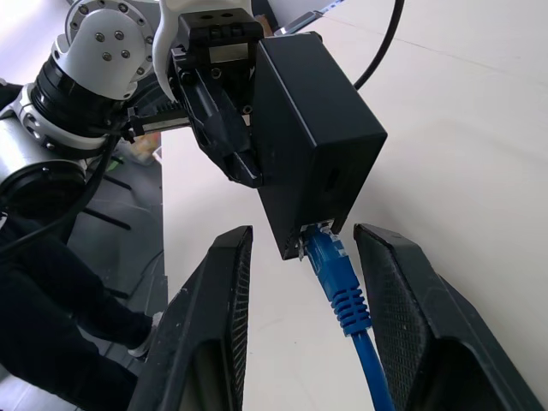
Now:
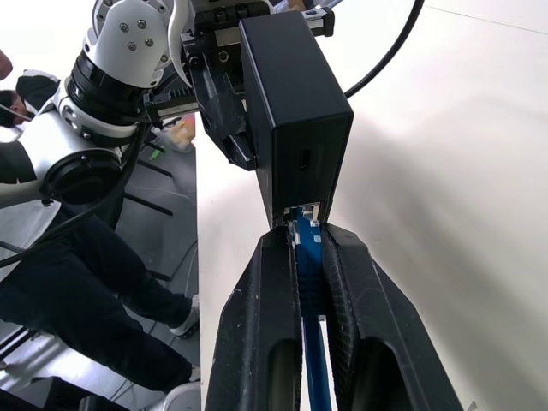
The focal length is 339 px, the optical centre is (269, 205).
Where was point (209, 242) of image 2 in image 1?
[176, 258]
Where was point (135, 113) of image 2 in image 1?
[105, 125]
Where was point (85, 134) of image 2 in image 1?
[48, 145]
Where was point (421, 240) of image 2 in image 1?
hidden
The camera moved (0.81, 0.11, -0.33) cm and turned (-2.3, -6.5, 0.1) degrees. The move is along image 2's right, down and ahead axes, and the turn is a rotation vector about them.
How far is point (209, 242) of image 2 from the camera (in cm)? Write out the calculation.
In image 1: (176, 258)
Lens distortion: small
Corrected for the turn = (176, 258) rotated by (2.3, 6.5, -0.1) degrees = (217, 243)
Parallax in x = 217 - 209 = 8 px, too small to triangulate
Estimated depth ≈ 34.3 cm
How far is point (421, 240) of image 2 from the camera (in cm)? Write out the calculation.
In image 1: hidden, so can't triangulate
Estimated depth ≈ 22.7 cm
